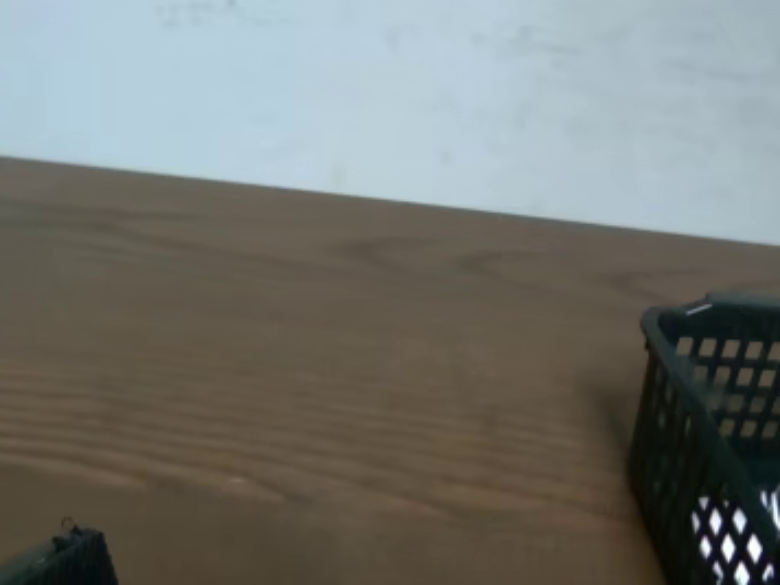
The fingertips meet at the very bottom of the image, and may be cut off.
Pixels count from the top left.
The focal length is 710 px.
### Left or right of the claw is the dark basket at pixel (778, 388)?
right

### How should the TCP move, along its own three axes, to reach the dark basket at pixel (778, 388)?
17.2 cm to the right, 11.7 cm down and 23.4 cm forward

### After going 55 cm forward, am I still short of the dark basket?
nope

